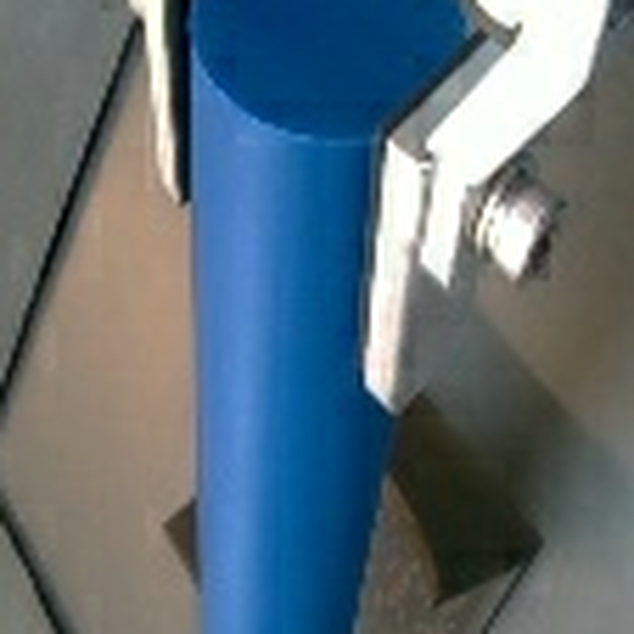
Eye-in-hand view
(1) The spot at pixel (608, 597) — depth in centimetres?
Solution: The depth is 30.0 cm.
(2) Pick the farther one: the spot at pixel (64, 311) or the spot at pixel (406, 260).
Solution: It would be the spot at pixel (64, 311).
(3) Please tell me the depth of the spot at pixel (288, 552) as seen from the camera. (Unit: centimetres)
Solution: I'd say 17.2 cm.
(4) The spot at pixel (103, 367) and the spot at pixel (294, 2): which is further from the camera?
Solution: The farther one is the spot at pixel (103, 367).
